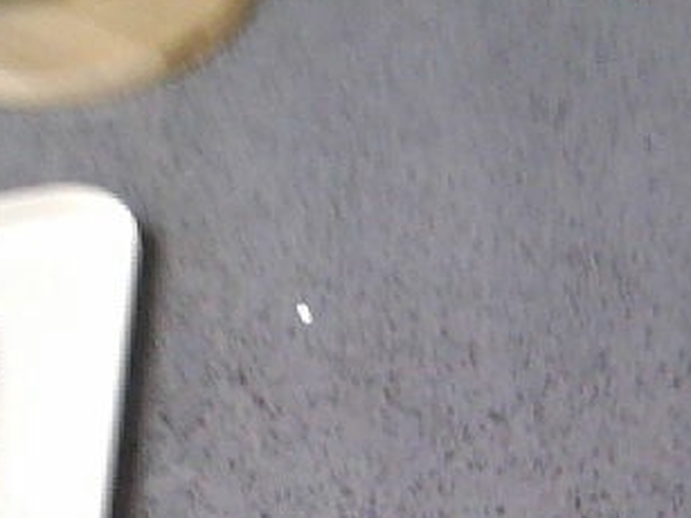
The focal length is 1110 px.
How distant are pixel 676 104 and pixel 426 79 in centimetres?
10.3

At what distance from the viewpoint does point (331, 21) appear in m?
0.509

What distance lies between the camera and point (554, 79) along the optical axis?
450mm

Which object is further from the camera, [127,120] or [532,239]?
[127,120]

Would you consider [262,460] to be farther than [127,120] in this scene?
No

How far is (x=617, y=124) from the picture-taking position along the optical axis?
0.421 meters

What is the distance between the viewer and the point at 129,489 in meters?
0.333

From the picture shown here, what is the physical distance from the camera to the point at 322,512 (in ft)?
1.030

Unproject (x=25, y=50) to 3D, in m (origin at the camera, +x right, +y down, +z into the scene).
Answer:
(-0.139, -0.090, 0.510)

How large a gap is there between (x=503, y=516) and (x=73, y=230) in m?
0.202

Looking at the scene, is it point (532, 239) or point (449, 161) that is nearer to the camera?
point (532, 239)

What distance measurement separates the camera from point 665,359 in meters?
0.332

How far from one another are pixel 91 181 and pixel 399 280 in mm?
143

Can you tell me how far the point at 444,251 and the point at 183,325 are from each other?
0.093 metres

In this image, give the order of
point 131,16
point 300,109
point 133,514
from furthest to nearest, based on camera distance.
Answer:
point 131,16 > point 300,109 > point 133,514

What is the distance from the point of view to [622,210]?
38.5cm

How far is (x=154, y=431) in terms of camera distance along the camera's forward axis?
0.348m

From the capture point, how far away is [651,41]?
0.457 metres

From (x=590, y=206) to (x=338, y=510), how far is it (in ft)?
0.486

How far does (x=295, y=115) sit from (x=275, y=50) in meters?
0.052

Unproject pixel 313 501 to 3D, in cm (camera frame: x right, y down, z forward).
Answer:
(-0.9, 7.0, 31.7)

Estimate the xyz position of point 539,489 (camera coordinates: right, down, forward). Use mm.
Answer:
(55, 65, 306)

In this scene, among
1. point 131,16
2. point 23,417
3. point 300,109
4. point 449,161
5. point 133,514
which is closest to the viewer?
point 133,514
